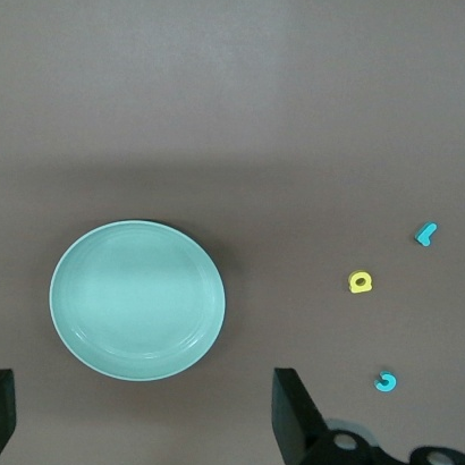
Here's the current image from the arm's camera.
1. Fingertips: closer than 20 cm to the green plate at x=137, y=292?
No.
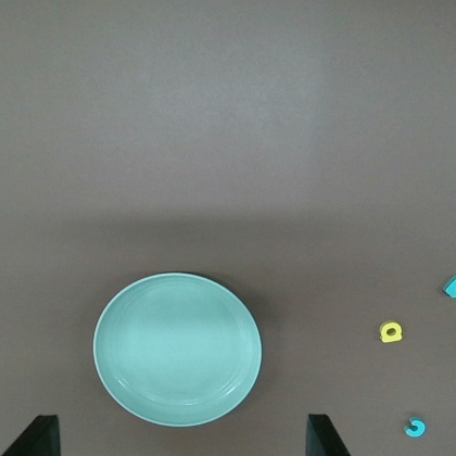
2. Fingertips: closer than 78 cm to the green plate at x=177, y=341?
Yes.
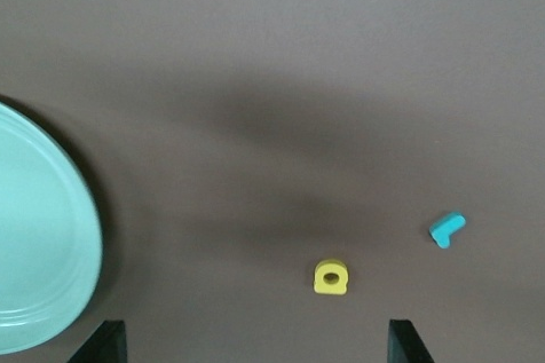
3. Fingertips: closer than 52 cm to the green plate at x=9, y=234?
Yes.
